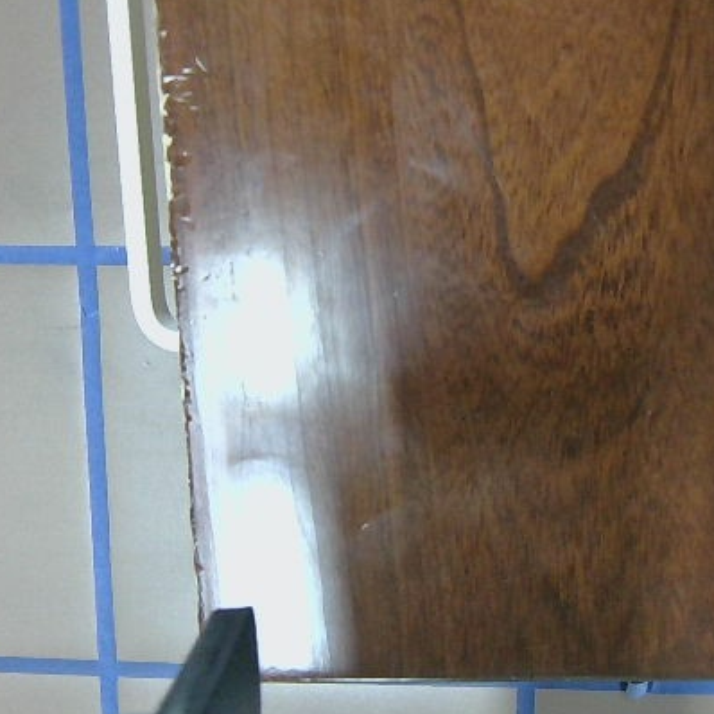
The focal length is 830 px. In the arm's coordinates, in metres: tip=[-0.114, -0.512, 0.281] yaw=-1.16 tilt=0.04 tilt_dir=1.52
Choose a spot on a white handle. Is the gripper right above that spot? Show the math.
White handle: at (126, 90)
Going straight down, the gripper lands at: (495, 497)
Gap right in the picture ≈ -0.120 m
Gap up in the picture ≈ 0.127 m
Picture right, in the arm's axes = (cos(yaw), sin(yaw)) = (cos(-1.16), sin(-1.16)) = (0.399, -0.917)
Picture up, in the arm's axes = (-sin(yaw), cos(yaw)) = (0.917, 0.399)
Move = gap right * picture right + gap up * picture up = -0.120 * (0.399, -0.917) + 0.127 * (0.917, 0.399) = (0.069, 0.161) m
New position = tip + move = (-0.114, -0.512) + (0.069, 0.161) = (-0.045, -0.351) m
Distance to move = sqrt(0.069^2 + 0.161^2) = 0.175 m
Lined up (within 0.02 m)? 0.175 >= 0.02, so no
